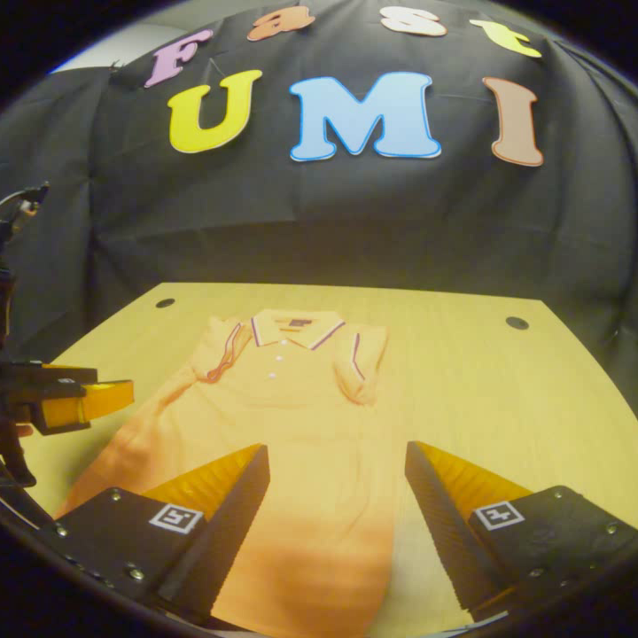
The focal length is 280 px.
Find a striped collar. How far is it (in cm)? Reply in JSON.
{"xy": [309, 326], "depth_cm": 52.4}
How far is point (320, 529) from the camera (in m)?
0.198
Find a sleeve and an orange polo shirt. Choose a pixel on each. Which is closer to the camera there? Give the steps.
Sleeve: pixel (364, 342), depth ≈ 44.7 cm
Orange polo shirt: pixel (274, 386), depth ≈ 38.4 cm
Comparison: 38.4 < 44.7
Closer: orange polo shirt
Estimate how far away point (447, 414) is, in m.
0.327
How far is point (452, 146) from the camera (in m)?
0.504
